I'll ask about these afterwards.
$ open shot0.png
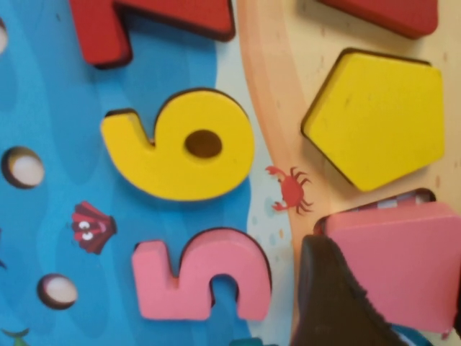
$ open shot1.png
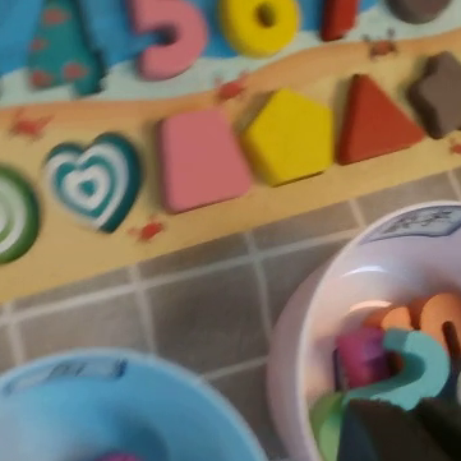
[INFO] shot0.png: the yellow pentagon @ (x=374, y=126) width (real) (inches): 1.4
